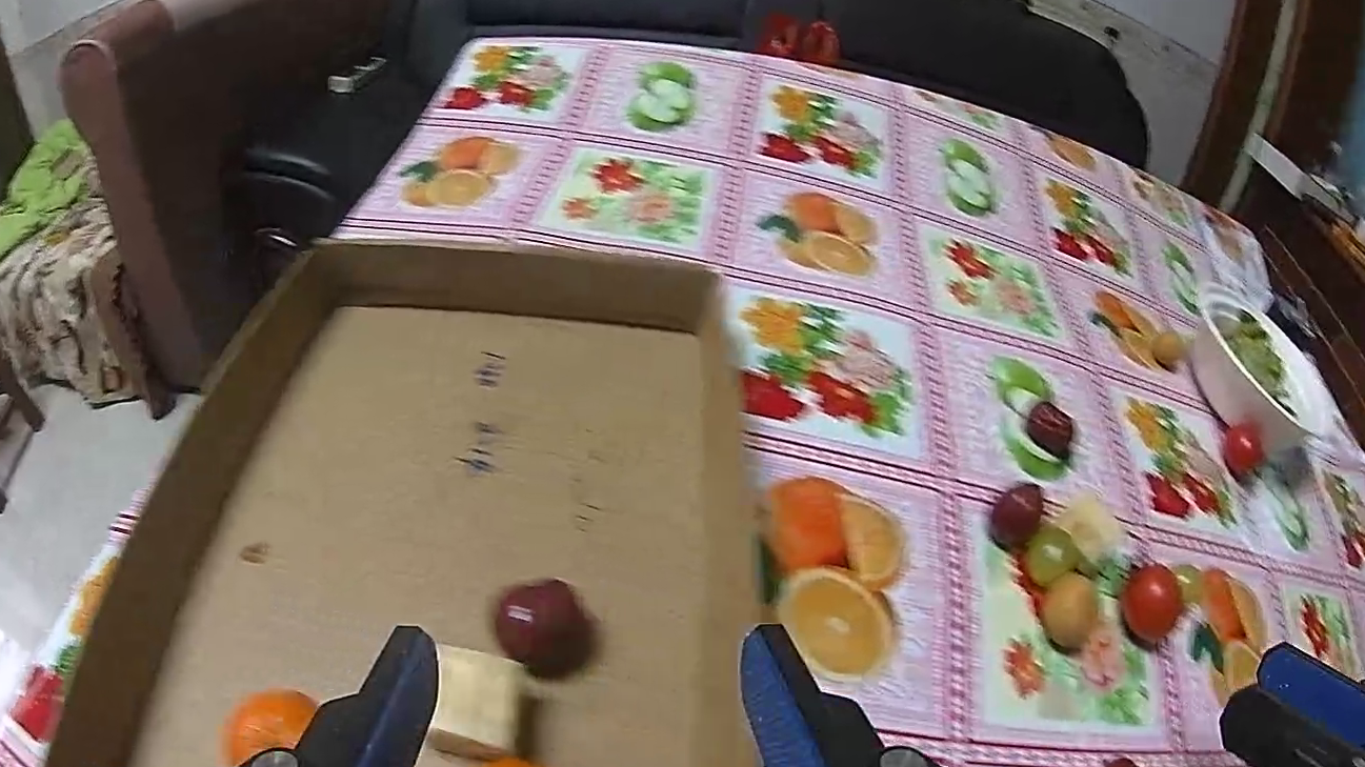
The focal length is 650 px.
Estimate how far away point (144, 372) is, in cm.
127.8
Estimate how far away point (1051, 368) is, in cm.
30.7
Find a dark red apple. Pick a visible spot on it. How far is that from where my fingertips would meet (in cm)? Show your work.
Where the fingertips would meet: pixel (586, 640), depth ≈ 13.1 cm
Dark red apple: pixel (541, 624), depth ≈ 19.0 cm
Forward = object depth - fingertip depth = 19.0 - 13.1 = 5.9 cm
Right of the fingertips ≈ -1.3 cm
Down from the fingertips ≈ 1.1 cm
Distance = √(forward² + right² + down²) = √(5.9² + (-1.3)² + 1.1²) = 6.1 cm
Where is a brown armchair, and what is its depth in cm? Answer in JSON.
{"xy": [166, 82], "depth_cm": 84.8}
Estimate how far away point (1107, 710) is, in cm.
18.6
